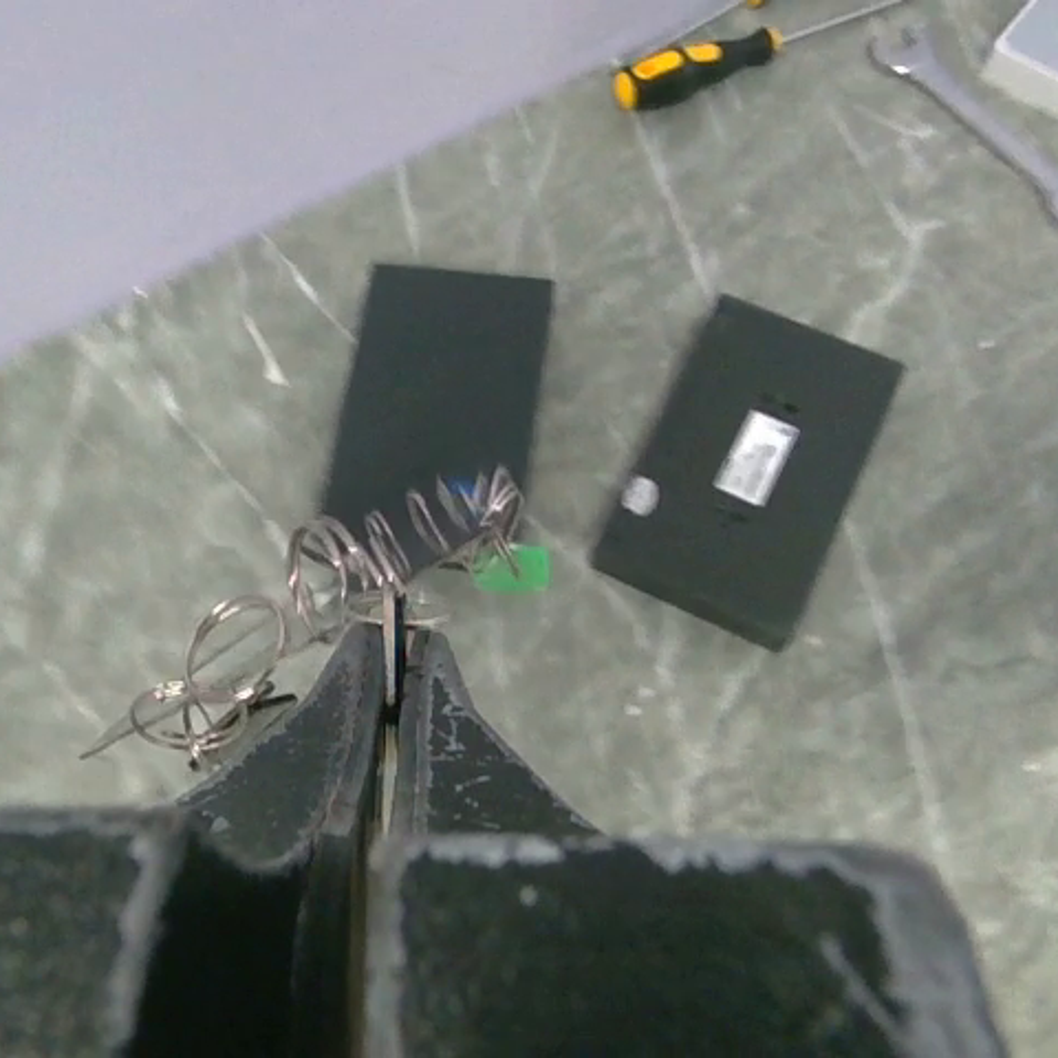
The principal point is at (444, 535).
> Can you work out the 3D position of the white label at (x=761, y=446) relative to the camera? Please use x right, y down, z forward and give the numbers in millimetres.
(154, -43, 463)
